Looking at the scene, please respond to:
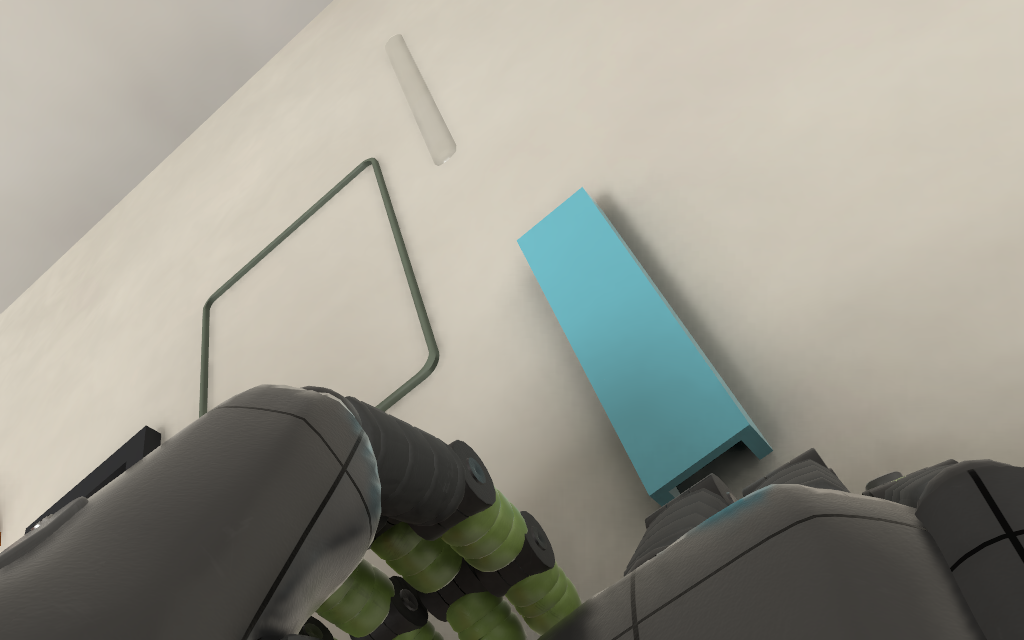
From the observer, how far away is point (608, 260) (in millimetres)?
270

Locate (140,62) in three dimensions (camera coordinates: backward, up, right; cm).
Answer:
(-81.2, 24.4, -35.2)

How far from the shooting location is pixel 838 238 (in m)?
0.238

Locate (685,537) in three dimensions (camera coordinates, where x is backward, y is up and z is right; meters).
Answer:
(-0.112, -0.029, 0.023)

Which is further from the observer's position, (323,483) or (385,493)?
(385,493)

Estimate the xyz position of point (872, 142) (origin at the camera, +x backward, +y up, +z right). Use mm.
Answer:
(-250, 52, 105)

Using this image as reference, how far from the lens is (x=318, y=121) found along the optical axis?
536 millimetres

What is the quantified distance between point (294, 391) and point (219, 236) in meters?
0.423

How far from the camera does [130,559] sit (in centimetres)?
8.9

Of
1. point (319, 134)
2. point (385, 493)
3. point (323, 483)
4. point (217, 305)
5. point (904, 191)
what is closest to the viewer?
point (323, 483)

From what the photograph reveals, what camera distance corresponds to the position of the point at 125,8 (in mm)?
782

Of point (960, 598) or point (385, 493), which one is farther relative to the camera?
point (385, 493)

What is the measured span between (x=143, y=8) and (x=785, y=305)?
0.744 m

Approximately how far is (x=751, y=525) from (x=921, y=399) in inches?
4.58

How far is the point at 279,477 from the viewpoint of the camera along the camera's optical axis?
112mm

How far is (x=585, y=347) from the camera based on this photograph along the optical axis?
25.4cm

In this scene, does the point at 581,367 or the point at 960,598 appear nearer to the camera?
the point at 960,598

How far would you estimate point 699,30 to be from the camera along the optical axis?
0.336m

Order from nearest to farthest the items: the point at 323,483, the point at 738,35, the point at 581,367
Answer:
the point at 323,483, the point at 581,367, the point at 738,35

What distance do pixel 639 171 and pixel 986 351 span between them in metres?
0.144

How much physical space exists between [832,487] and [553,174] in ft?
0.791

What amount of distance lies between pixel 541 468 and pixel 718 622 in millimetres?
169

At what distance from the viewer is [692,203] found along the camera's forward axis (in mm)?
282
